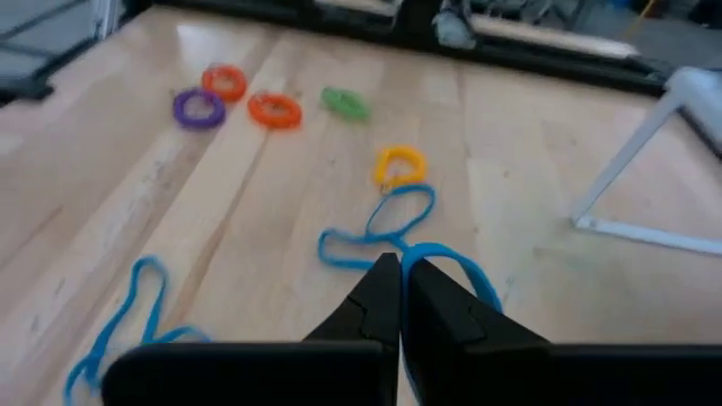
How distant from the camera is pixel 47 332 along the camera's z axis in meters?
0.203

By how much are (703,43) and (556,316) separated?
421.2cm

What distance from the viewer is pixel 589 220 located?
31.6 cm

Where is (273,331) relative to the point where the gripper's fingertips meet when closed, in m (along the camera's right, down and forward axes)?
(-0.065, 0.058, 0.111)

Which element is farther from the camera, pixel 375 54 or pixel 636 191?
pixel 375 54

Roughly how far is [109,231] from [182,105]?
0.482ft

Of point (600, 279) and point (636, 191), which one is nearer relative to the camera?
point (600, 279)

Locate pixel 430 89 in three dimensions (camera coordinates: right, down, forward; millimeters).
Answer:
(81, -138, 436)

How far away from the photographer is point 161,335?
8.26 inches

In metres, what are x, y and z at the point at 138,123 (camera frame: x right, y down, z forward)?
(-0.205, -0.074, 0.330)

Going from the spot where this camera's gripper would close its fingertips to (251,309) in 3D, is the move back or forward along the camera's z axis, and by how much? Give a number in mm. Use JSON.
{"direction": "forward", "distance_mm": 118}

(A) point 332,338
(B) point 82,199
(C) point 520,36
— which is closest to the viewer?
(A) point 332,338

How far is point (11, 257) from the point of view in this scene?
22.9 centimetres

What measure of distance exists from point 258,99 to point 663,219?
40.3cm

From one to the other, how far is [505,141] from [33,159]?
16.72 inches

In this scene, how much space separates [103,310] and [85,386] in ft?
0.141

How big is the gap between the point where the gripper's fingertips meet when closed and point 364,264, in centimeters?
15.0

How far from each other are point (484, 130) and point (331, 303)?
262 millimetres

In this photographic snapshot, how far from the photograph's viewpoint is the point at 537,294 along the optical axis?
26.1cm

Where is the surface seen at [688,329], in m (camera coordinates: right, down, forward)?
(0.233, 0.090, 0.258)

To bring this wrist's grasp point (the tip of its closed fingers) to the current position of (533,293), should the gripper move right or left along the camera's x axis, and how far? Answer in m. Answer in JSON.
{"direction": "right", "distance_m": 0.112}

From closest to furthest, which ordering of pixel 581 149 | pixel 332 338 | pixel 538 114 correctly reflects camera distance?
pixel 332 338 < pixel 581 149 < pixel 538 114

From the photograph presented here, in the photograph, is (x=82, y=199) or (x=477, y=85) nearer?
(x=82, y=199)

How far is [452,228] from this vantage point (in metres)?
0.293

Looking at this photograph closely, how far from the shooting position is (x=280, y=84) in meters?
0.403

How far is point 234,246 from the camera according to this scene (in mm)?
256

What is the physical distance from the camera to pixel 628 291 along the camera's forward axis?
0.274 metres
